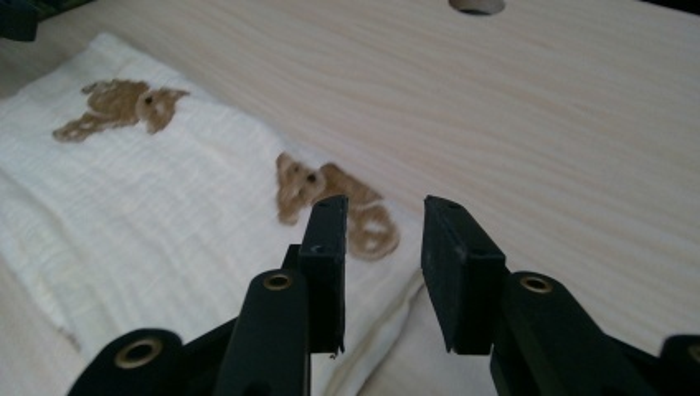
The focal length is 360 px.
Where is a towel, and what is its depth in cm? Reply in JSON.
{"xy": [142, 228], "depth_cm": 18.6}
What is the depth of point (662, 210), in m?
0.183
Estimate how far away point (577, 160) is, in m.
0.204
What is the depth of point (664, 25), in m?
0.284
